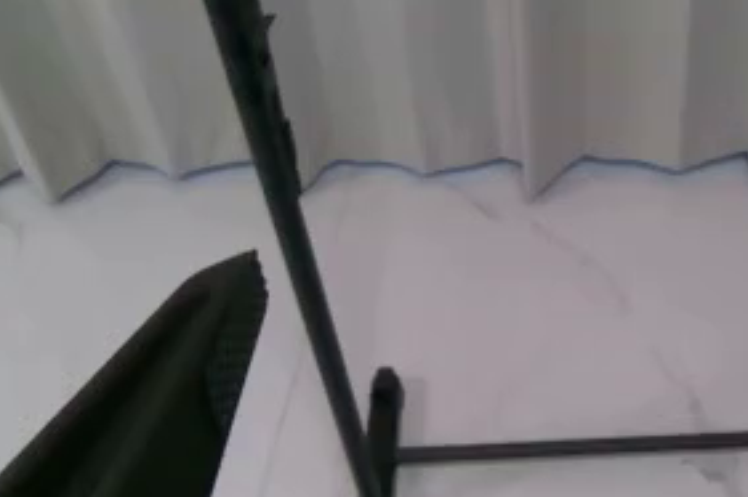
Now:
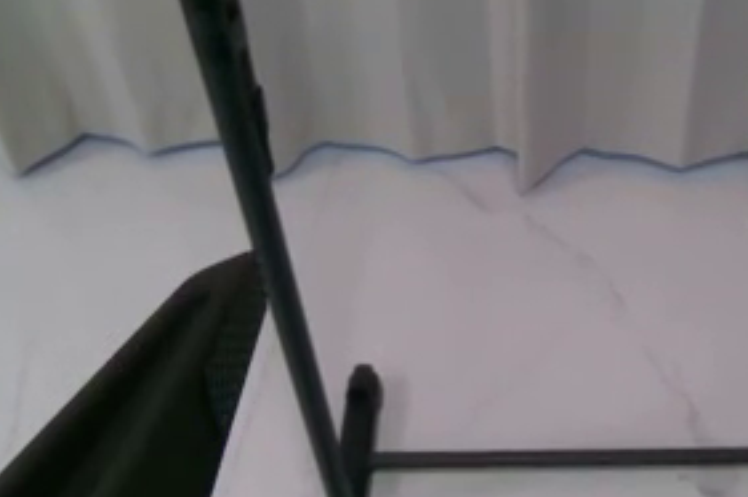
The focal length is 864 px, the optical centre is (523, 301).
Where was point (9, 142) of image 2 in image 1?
[44, 171]
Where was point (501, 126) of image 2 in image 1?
[506, 139]
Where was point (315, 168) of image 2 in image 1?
[331, 185]
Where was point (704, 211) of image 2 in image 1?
[700, 211]
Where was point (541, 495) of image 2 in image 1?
[555, 482]
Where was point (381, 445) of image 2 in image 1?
[404, 441]
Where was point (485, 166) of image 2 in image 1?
[492, 176]
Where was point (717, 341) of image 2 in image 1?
[716, 333]
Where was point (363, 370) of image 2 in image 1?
[385, 372]
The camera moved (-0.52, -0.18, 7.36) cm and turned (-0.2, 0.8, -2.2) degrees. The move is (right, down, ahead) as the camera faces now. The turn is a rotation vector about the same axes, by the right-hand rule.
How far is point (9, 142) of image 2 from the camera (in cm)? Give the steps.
In image 1: (44, 171)
Lens distortion: small
Corrected for the turn = (44, 171) rotated by (0.2, -0.8, 2.2) degrees = (33, 148)
Shift in x = 33 - 9 = 24 px
Pixels from centre = 33 - 523 = -490 px
Depth = (focal length * move right - pixels from centre * move ahead) / shift = (864 * (-0.52) - (-490) * 7.36) / 24 = (-449.28 - (-3606.4)) / 24 = 3157.12 / 24 = 131.5 cm
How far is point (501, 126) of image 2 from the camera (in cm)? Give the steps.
In image 1: (506, 139)
Lens distortion: small
Corrected for the turn = (506, 139) rotated by (0.2, -0.8, 2.2) degrees = (500, 135)
Shift in y = 135 - 126 = 9 px, too small to triangulate
Estimated depth ≈ 131.8 cm
